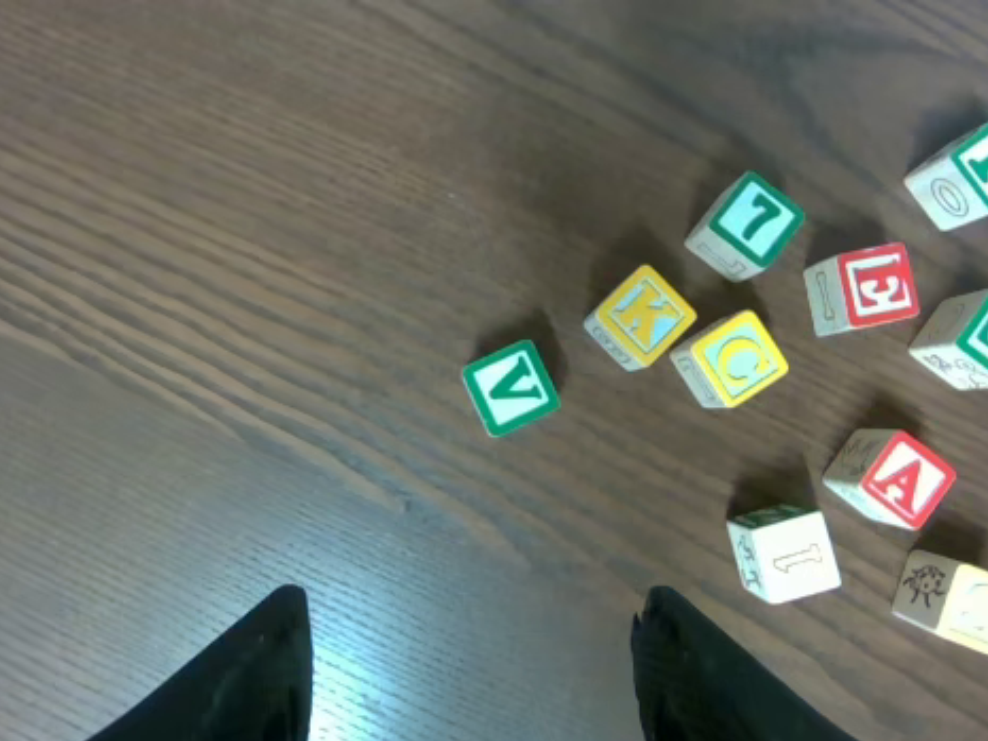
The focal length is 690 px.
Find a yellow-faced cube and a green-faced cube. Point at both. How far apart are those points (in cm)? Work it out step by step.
Yellow-faced cube: pixel (640, 319), depth ≈ 27.1 cm
Green-faced cube: pixel (980, 342), depth ≈ 27.2 cm
Difference across the image ≈ 13.7 cm
Depth difference = 27.2 - 27.1 = 0.1 cm
Distance = √(difference across the image² + depth difference²) = √(13.7² + 0.1²) = 13.7 cm
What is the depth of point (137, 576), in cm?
29.4
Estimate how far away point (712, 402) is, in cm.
28.2
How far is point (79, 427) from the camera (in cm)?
29.8
